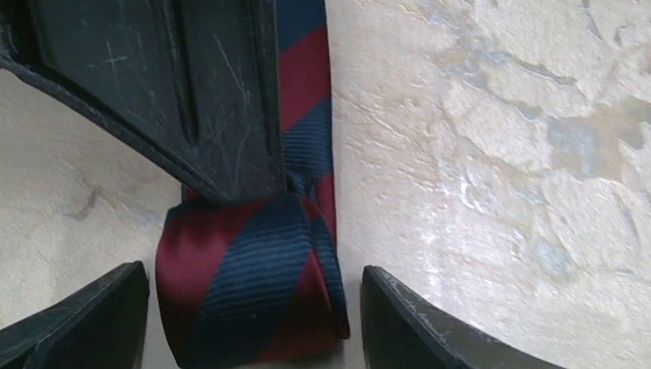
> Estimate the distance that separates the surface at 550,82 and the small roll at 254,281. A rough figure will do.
~14 cm.
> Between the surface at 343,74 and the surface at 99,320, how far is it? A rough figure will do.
~12 cm.
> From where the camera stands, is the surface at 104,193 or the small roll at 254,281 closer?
The small roll at 254,281.
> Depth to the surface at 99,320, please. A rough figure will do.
~10 cm.
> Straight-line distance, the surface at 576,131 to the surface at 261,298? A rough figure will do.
~14 cm.
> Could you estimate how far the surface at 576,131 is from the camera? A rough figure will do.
~19 cm.
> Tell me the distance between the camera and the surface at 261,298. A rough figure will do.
~11 cm.
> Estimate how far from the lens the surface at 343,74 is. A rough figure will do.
~19 cm.
